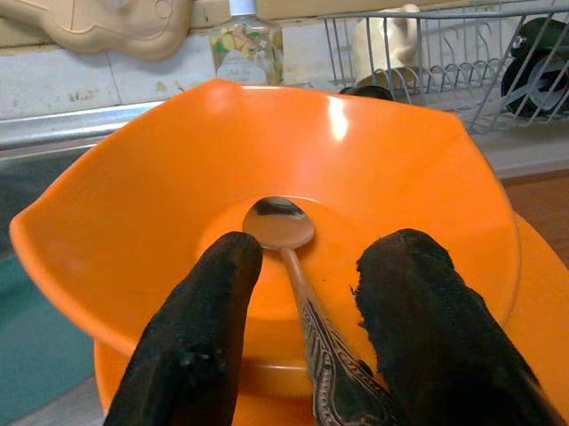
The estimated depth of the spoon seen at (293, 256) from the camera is 7.2 in.
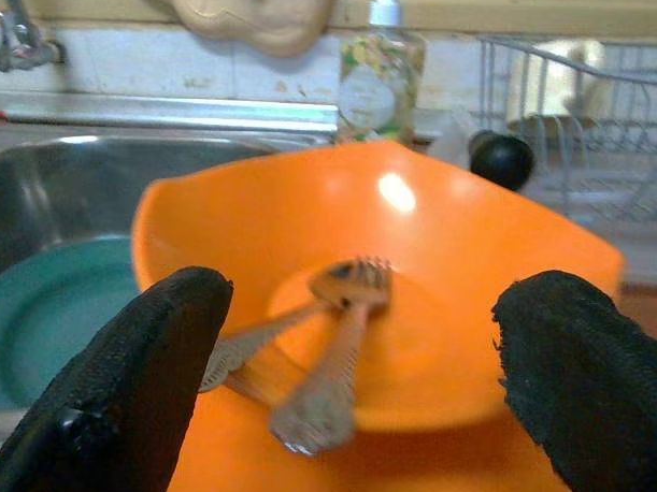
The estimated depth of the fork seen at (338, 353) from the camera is 5.6 in.
